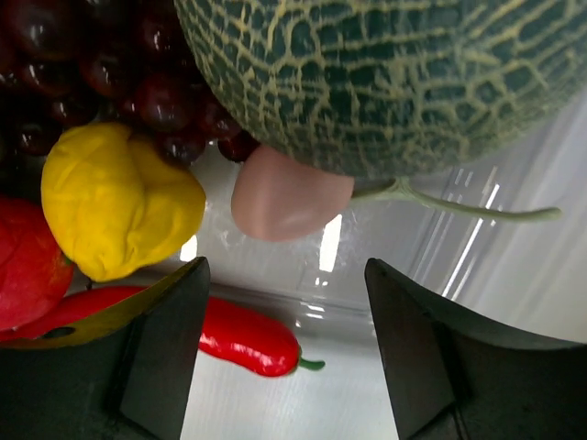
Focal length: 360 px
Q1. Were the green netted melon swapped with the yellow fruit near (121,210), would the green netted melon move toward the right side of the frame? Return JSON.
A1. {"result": "no"}

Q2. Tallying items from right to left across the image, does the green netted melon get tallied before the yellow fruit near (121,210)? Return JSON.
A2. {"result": "yes"}

